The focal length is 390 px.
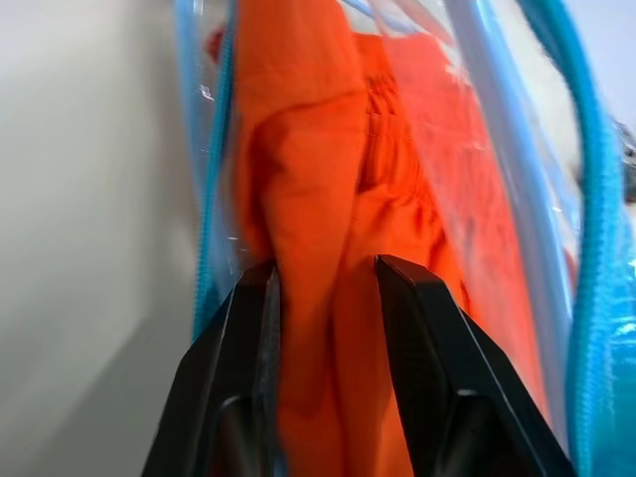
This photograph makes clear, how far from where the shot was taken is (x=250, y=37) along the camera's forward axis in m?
0.09

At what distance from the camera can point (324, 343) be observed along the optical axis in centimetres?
9.3

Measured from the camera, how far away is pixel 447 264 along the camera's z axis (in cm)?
12.1

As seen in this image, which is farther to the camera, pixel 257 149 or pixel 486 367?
pixel 257 149

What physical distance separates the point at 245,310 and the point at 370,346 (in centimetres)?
3.4

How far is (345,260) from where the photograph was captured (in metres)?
0.10

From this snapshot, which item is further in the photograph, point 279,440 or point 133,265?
point 133,265

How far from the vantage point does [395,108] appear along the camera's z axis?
124 mm

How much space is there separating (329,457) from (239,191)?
0.209 ft

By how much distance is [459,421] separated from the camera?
60mm

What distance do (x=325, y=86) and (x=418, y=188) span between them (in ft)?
0.15

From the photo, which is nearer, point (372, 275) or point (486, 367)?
point (486, 367)

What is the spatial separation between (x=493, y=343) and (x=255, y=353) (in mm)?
40

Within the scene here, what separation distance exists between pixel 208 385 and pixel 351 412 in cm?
4.1

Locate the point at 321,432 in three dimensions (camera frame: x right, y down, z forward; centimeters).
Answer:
(0.2, 4.4, 8.9)

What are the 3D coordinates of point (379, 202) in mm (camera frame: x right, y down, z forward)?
(19, -10, 109)

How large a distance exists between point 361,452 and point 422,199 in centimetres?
7.3

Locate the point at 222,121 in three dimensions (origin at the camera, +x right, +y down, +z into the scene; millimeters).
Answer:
(-22, -29, 97)

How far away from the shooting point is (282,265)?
8.9 centimetres

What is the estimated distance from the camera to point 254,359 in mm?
62

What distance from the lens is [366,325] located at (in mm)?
92
